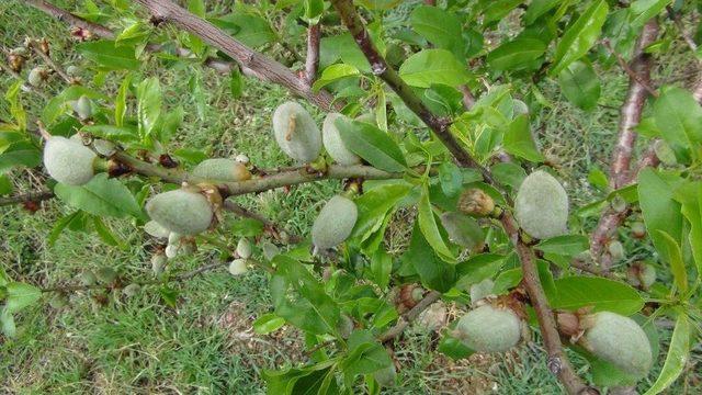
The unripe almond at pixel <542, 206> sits 14.7 inches from the camera.
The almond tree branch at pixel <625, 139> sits 22.5 inches from the camera.
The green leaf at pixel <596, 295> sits 15.8 inches from the camera.
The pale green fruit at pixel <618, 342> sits 14.1 inches from the camera.
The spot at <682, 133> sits 17.1 inches from the camera.
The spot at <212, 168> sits 15.0 inches from the camera.
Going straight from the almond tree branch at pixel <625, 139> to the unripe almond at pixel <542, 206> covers 8.6 inches.
